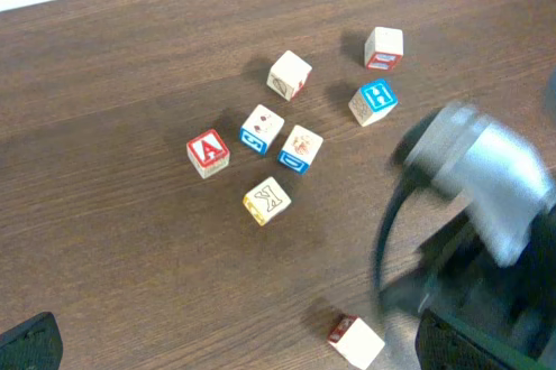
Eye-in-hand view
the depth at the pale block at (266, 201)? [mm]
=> Its depth is about 329 millimetres.
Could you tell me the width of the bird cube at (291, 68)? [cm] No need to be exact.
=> About 4 centimetres.
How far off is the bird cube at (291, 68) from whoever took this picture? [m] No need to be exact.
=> The camera is 0.37 metres from the bird cube at (291, 68).
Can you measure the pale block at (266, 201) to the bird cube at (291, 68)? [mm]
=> roughly 143 millimetres
